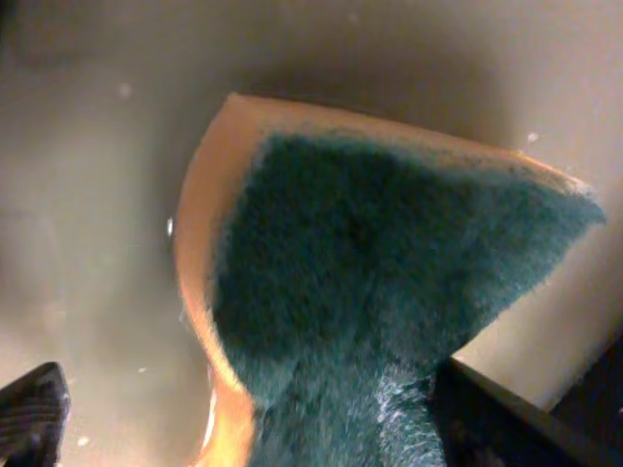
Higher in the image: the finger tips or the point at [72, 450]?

the finger tips

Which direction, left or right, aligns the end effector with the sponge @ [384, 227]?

right

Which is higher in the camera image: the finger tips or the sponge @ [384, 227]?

the sponge @ [384, 227]

